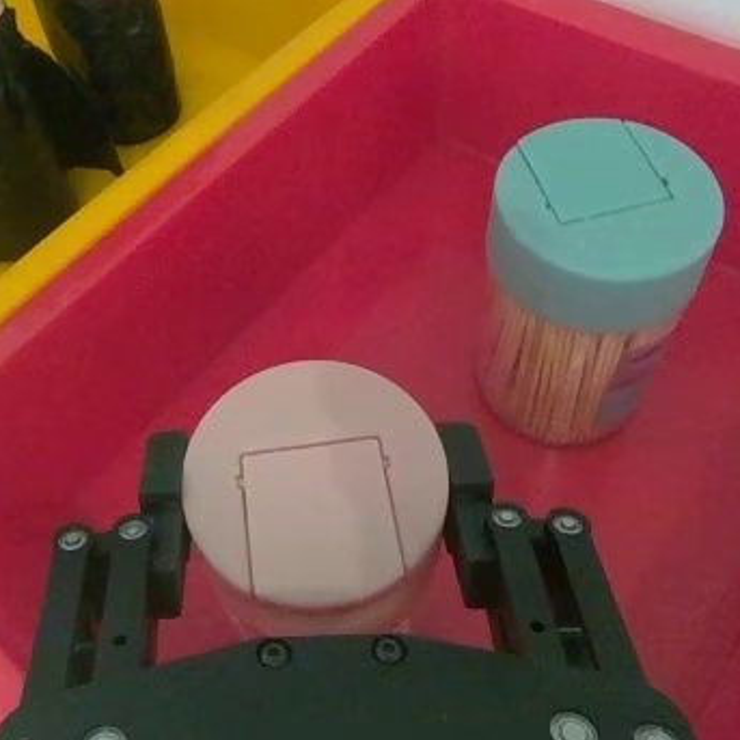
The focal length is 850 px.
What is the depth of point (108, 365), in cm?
22.4
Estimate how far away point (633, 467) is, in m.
0.23
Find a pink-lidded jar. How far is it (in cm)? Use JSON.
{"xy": [313, 499], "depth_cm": 14.8}
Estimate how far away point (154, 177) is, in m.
0.23
